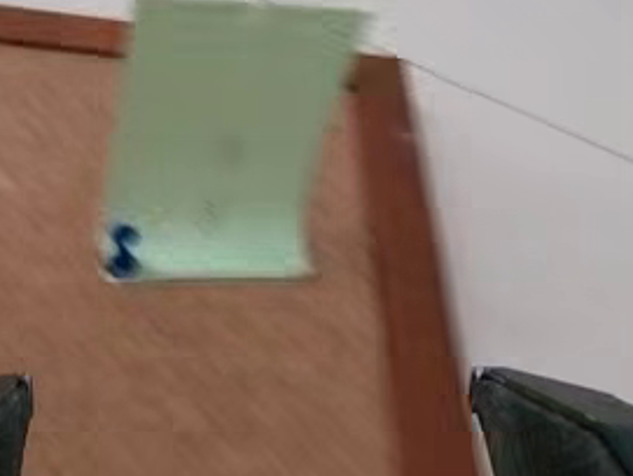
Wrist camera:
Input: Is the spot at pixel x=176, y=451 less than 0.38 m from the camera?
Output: yes
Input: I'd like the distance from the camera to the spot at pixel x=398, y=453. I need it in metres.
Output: 0.195 m
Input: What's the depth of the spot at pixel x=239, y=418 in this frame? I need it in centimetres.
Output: 19.2 cm
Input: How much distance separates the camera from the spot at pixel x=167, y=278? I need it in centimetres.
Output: 21.5 cm
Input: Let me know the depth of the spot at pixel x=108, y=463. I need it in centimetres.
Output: 17.5 cm
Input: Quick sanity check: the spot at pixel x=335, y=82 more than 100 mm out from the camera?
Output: yes
